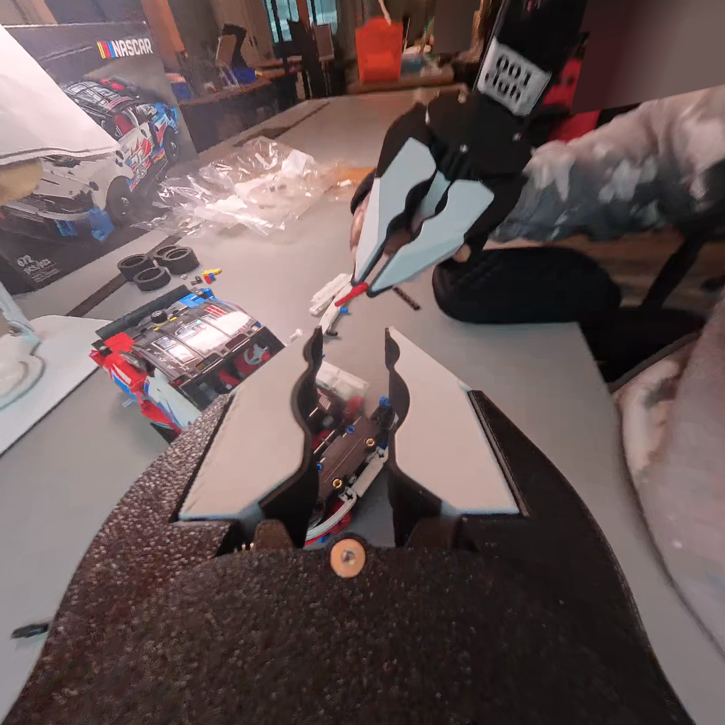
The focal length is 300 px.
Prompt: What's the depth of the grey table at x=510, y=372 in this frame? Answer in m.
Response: 0.267 m.

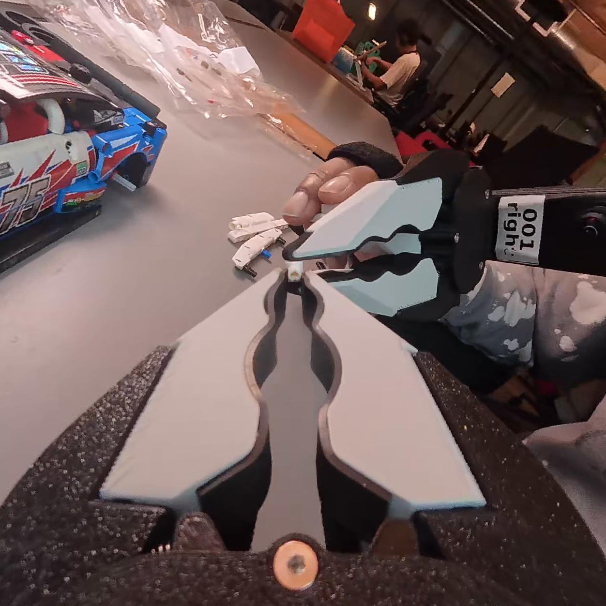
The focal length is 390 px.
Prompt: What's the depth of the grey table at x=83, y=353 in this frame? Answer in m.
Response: 0.186 m.

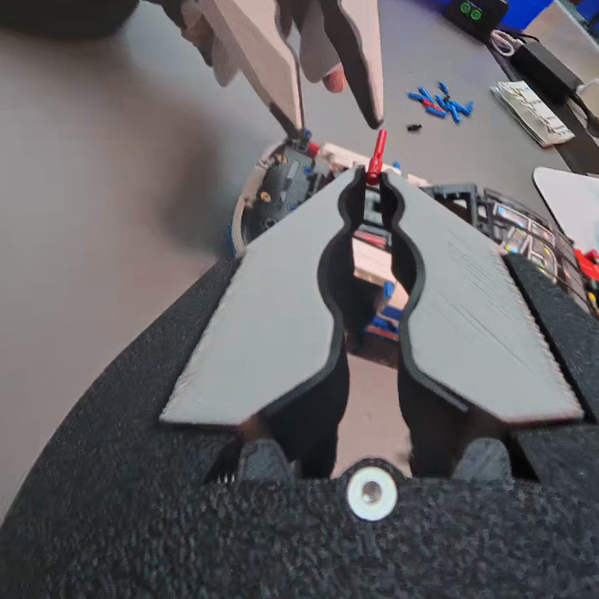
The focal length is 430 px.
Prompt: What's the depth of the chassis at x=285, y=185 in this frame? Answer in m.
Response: 0.238 m.

